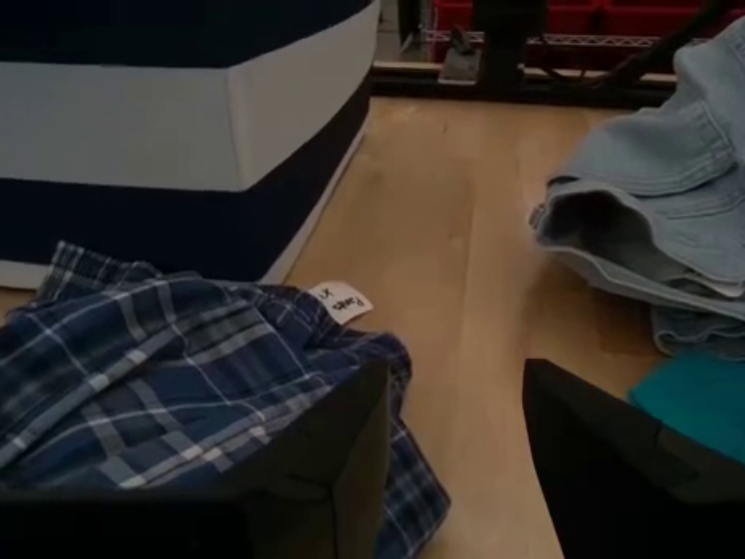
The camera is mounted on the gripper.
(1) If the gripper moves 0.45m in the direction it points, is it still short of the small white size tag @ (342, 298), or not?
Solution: no
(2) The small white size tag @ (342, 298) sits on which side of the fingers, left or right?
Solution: left
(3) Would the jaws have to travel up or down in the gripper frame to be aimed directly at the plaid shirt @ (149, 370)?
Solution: down
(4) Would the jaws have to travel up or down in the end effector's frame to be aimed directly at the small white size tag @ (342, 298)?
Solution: down
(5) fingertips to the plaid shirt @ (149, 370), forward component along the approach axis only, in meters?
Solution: 0.069m
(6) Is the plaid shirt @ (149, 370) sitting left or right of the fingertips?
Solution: left
